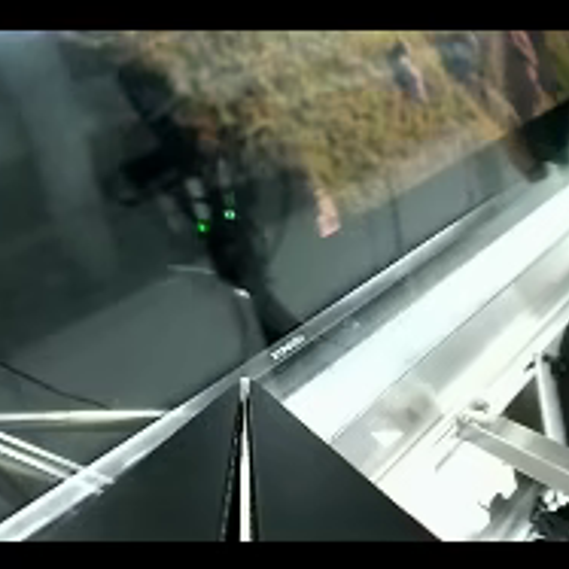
Measured in 3D, the distance from the point at (22, 272) to the point at (223, 342) is 125 mm.
The point at (98, 415) lies at roughly 337 mm from the camera.
The z-distance from the camera to the point at (22, 272) is 302 mm.
